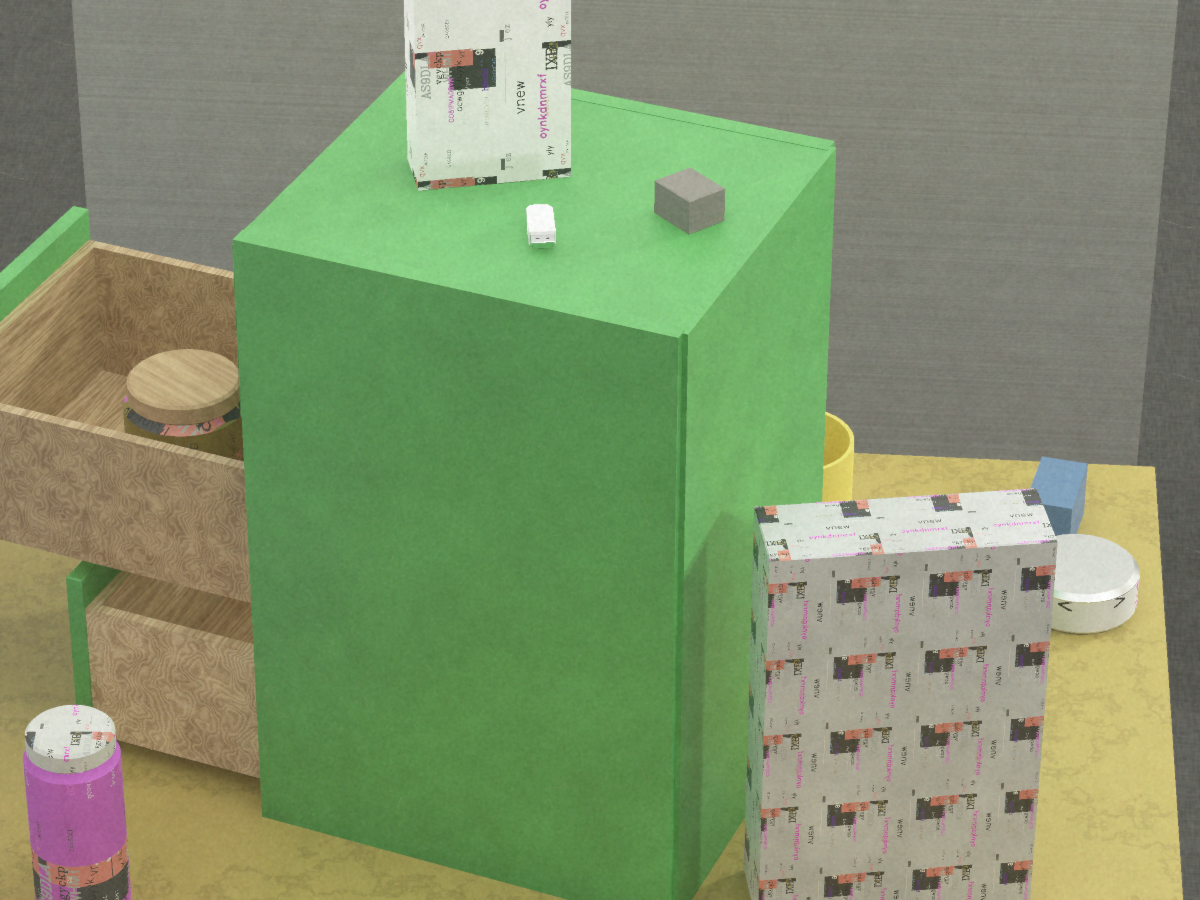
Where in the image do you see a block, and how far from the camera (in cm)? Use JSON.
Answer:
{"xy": [689, 200], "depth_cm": 248.1}

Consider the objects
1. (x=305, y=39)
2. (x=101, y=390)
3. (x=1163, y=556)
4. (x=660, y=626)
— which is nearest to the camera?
(x=660, y=626)

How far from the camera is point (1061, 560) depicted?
292.1 cm

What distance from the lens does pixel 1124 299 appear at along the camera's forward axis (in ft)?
11.032

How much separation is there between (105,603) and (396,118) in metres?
0.390

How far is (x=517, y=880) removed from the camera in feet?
8.727

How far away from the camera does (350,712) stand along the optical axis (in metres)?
2.644

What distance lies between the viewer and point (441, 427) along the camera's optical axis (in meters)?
2.494

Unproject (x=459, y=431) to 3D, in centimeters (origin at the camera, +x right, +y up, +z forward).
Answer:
(-8.6, 1.1, 249.0)

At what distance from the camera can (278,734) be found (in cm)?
267.9

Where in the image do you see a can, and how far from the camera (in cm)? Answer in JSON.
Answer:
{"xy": [1093, 585], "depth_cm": 289.5}

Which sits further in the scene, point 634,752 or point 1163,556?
point 1163,556

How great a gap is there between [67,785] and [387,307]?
1.196 feet

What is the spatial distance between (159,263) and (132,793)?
0.369m

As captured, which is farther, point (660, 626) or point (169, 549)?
point (169, 549)

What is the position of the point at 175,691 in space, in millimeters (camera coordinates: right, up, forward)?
(-283, -161, 2728)

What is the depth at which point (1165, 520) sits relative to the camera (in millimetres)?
4374

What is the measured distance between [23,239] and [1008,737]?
8.300ft

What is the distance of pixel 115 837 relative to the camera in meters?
2.577
